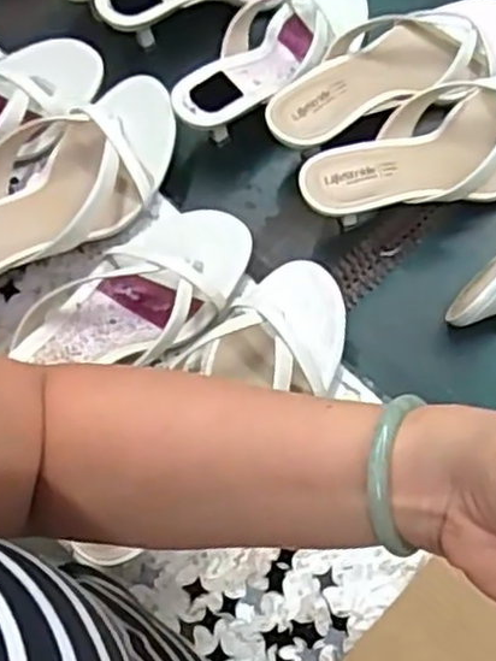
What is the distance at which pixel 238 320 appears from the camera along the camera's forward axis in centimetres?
56.9

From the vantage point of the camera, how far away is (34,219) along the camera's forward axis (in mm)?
615

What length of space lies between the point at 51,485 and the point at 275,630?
253mm

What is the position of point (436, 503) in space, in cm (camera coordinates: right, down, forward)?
(6.6, 6.1, 27.8)

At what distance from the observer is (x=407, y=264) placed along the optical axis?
660 millimetres

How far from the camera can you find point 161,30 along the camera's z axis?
74.0 centimetres

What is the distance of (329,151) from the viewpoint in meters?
0.63

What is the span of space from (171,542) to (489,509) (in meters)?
0.16

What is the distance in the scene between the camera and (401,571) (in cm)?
54.4

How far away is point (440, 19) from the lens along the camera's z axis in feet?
2.35

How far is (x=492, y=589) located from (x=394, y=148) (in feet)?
1.45

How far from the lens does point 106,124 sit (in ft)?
2.15

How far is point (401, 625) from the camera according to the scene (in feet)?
1.75

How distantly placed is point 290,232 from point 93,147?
169 mm

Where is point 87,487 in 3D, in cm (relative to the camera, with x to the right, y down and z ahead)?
(-6.6, 6.6, 35.2)

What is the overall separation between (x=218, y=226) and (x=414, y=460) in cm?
37.7

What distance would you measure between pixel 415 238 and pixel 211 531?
1.269 ft

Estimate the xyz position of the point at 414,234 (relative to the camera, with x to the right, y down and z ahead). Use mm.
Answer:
(138, -79, 665)
